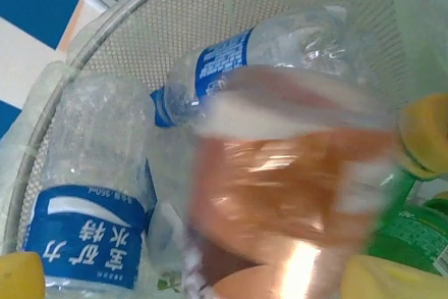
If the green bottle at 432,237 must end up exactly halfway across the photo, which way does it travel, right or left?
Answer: Left.
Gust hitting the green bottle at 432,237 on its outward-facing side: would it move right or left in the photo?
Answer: Left.
